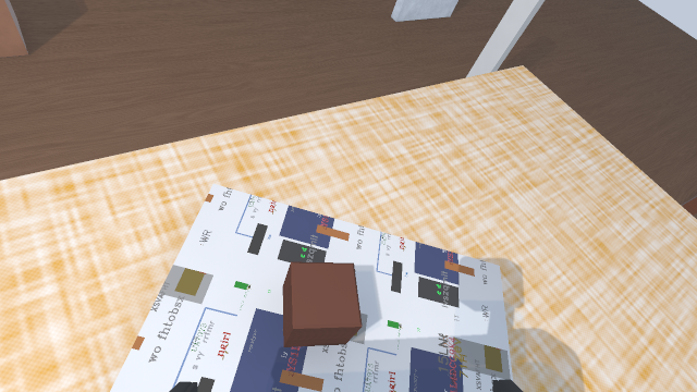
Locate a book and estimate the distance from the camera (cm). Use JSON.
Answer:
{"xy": [240, 309], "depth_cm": 19.6}

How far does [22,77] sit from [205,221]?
1.374 m

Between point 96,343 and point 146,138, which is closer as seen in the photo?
point 96,343

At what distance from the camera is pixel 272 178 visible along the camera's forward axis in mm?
272

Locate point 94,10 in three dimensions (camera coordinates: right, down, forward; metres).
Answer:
(-0.963, -0.703, 1.436)

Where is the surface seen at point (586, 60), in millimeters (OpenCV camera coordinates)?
(1516, -864, 2417)

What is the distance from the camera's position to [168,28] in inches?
58.65

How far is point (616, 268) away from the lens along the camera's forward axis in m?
0.313

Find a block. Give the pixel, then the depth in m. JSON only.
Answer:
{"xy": [320, 304], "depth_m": 0.175}

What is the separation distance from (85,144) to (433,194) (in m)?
1.149

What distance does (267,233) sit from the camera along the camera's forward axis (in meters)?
0.226

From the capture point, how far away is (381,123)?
1.115ft

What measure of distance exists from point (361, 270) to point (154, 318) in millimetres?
112

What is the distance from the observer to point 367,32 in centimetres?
188.8

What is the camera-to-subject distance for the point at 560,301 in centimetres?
27.7

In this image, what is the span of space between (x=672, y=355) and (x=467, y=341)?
0.584ft

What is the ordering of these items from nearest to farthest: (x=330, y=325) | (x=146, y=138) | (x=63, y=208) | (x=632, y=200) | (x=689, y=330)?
(x=330, y=325), (x=63, y=208), (x=689, y=330), (x=632, y=200), (x=146, y=138)

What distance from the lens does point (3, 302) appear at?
184 millimetres

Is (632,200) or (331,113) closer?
(331,113)
